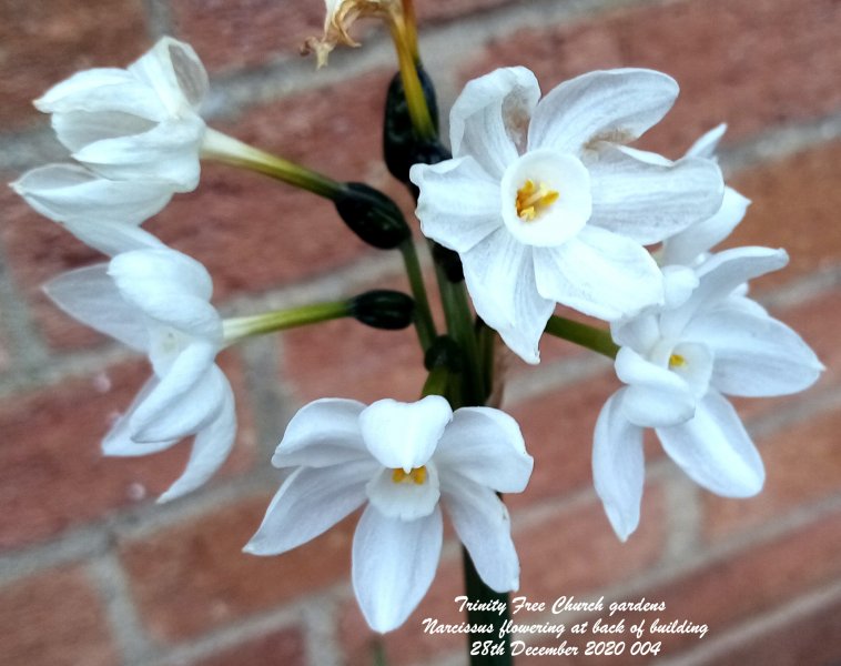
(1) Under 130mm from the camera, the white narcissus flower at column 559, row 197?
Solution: no
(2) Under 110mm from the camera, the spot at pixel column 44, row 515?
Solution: no
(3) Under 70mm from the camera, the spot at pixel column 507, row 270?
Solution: no
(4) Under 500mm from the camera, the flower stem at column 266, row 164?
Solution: yes
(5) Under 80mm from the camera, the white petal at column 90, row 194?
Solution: no
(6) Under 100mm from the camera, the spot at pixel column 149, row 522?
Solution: no
